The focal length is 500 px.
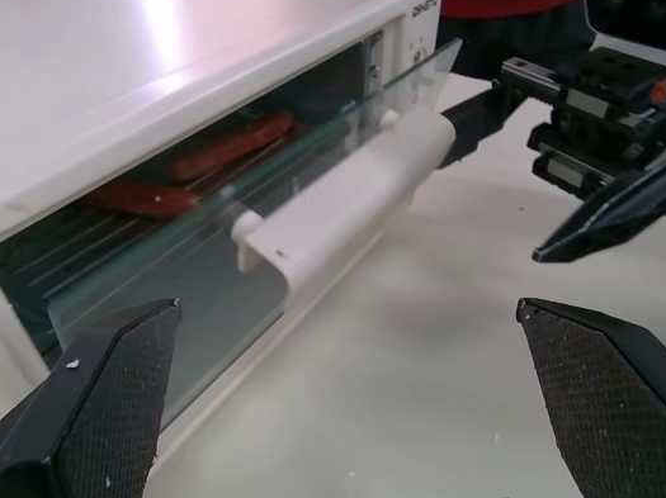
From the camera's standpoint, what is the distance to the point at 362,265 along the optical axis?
14.94 inches

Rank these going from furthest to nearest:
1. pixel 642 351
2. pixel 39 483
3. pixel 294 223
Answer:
pixel 294 223 → pixel 642 351 → pixel 39 483

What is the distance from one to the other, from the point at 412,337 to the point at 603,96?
17.8 cm

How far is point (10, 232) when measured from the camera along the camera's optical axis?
13.9cm

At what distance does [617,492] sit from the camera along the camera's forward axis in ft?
0.241

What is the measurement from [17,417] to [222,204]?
4.61 inches

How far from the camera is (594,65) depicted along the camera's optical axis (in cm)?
22.0

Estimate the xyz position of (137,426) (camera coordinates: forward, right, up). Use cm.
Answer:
(7.7, -3.1, -2.9)

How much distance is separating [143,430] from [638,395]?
0.075 metres

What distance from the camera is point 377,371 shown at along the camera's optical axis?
30.8 centimetres

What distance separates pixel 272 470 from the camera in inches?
10.17

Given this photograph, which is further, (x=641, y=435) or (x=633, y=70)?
(x=633, y=70)

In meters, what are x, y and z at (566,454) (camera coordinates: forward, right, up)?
(0.087, 0.040, -0.036)

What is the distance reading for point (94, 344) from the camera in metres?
0.074

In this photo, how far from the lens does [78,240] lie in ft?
0.868

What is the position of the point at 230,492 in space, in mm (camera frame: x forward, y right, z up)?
(248, -53, -126)

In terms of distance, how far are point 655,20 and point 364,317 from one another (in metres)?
0.221

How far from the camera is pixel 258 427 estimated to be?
0.277m

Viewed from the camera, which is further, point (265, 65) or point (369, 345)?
point (369, 345)

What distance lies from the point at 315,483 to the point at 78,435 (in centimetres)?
21.9

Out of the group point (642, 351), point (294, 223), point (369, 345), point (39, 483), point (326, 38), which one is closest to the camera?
point (39, 483)

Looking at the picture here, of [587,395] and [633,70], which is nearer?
[587,395]

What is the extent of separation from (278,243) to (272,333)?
0.153 metres
